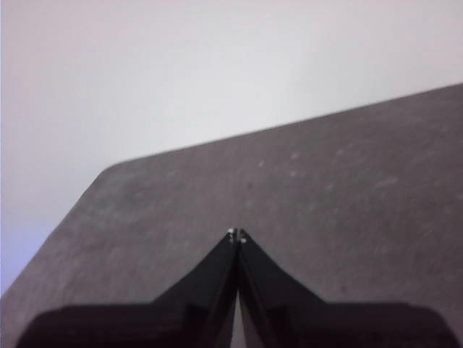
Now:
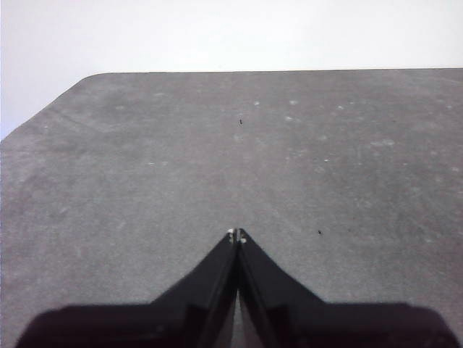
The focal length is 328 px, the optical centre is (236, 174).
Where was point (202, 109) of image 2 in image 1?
[213, 181]
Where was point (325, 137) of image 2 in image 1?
[331, 186]
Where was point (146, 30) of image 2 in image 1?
[150, 118]
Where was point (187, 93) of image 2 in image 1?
[196, 166]
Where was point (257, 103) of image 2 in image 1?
[261, 163]
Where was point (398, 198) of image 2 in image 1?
[411, 238]
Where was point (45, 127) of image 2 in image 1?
[75, 229]
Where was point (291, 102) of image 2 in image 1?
[293, 156]
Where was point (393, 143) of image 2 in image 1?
[396, 180]
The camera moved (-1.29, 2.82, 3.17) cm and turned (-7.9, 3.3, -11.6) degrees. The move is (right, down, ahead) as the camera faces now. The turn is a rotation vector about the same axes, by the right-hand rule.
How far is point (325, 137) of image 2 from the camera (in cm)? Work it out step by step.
Match in image 1: (331, 186)
Lens distortion: small
Corrected for the turn = (331, 186) rotated by (7.9, -3.3, 11.6) degrees = (311, 158)
Disparity in y = 158 - 137 = 21 px
Pixels from centre = 158 - 174 = -16 px
Depth = (focal length · move down - pixels from centre · move ahead) / disparity = (328 · 2.82 - (-16) · 3.17) / 21 = (924.96 - (-50.72)) / 21 = 975.68 / 21 = 46.5 cm
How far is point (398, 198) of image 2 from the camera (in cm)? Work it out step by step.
Match in image 1: (411, 238)
Lens distortion: small
Corrected for the turn = (411, 238) rotated by (7.9, -3.3, 11.6) degrees = (373, 221)
Disparity in x = 373 - 398 = -25 px
Pixels from centre = 373 - 236 = 137 px
Depth = (focal length · move right - pixels from centre · move ahead) / disparity = (328 · (-1.29) - 137 · 3.17) / (-25) = (-423.12 - 434.29) / (-25) = -857.41 / (-25) = 34.3 cm
